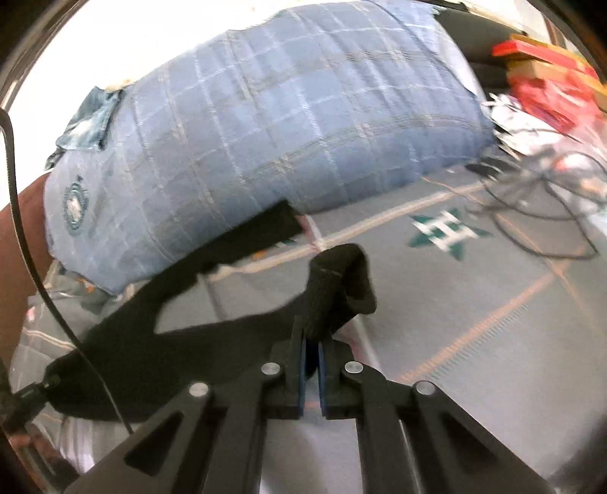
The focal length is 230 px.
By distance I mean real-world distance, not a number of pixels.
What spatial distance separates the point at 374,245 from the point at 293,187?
0.654ft

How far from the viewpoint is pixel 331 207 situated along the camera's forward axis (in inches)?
17.08

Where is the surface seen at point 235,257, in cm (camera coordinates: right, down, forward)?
(-11.7, -0.5, 36.5)

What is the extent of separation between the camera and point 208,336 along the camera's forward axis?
0.814 feet

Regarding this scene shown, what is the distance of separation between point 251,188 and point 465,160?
460 millimetres

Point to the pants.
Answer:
(333, 289)

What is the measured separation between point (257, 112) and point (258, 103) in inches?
0.70

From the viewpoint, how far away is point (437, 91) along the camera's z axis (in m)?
0.33

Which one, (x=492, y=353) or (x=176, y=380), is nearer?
(x=492, y=353)

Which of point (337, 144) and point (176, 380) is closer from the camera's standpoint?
point (176, 380)

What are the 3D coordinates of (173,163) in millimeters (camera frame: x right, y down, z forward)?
(-259, -186, 366)

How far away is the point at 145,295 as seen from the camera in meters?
0.36

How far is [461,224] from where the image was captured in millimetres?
251

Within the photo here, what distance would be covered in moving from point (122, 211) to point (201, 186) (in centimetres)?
21.4

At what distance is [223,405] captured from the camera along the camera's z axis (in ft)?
0.20

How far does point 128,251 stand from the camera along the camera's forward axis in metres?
0.42

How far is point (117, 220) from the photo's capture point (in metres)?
0.39

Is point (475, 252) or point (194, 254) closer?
point (475, 252)
